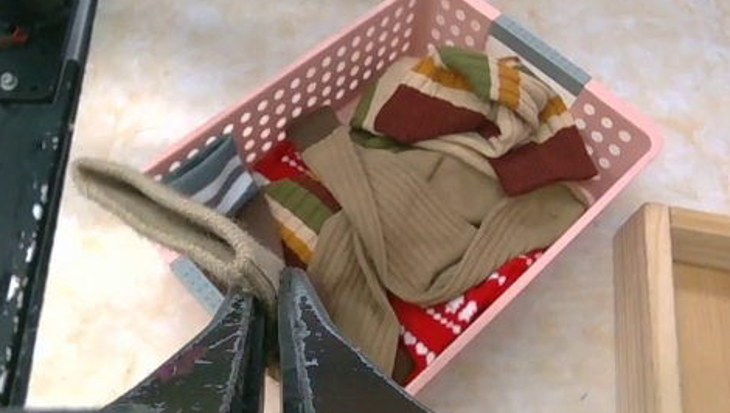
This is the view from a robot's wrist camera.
Is pixel column 28, row 382 at less than 90 cm from the camera?
A: No
B: Yes
B
i need the depth for pixel column 170, row 294
A: 341.0 cm
B: 88.9 cm
C: 174.2 cm
D: 45.4 cm
D
Say the depth of pixel column 418, row 336.
A: 42.9 cm
B: 79.2 cm
A
From where this photo was taken, how far away is pixel column 319, row 180?
A: 46.0 cm
B: 74.2 cm
A
What distance separates pixel column 528, row 58 from the camera?
A: 27.2 cm
B: 48.7 cm
B
Given 20 cm, is pixel column 278, row 283 nearer the camera than that?
A: Yes
B: No
A
How far is pixel column 319, row 180 away from pixel column 528, row 58?
A: 26.0 cm
B: 17.3 cm
B
Tell me the distance between the camera and pixel column 702, row 379.
A: 32.7 cm
B: 46.0 cm
B
